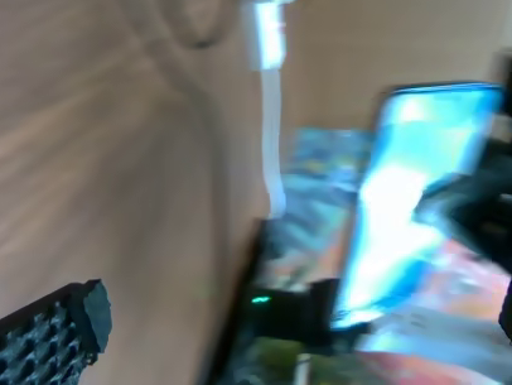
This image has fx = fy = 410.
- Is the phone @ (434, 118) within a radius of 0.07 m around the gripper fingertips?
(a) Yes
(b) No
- (b) No
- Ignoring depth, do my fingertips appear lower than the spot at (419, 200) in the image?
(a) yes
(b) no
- (a) yes
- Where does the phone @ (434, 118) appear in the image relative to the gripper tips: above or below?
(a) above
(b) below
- (a) above
